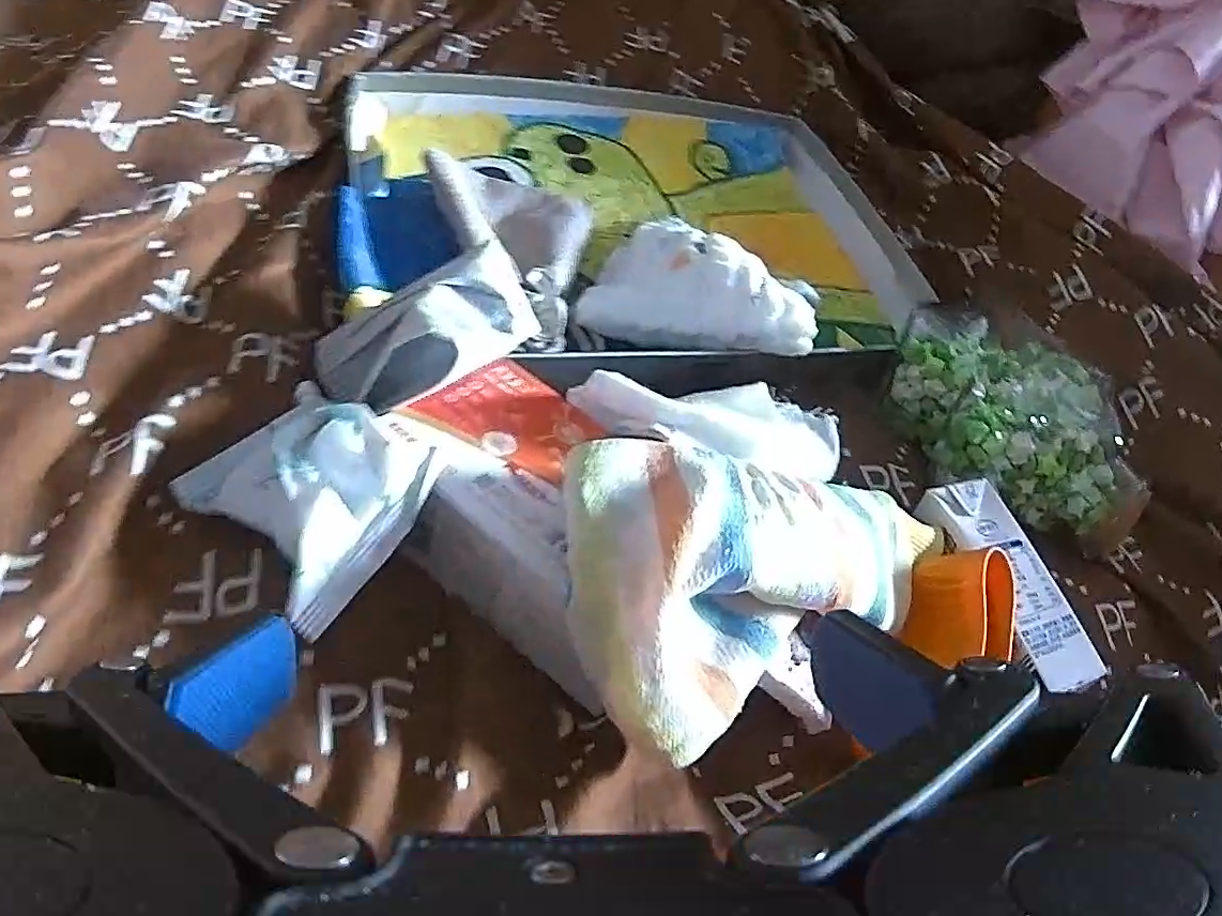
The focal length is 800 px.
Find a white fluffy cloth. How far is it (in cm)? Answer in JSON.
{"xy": [677, 288], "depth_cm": 40.7}
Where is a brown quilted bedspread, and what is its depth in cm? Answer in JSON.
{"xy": [52, 274], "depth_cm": 28.1}
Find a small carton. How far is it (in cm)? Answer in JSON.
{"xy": [968, 510], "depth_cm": 32.7}
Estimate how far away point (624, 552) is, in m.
0.23
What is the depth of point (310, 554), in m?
0.24
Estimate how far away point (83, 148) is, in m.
0.32
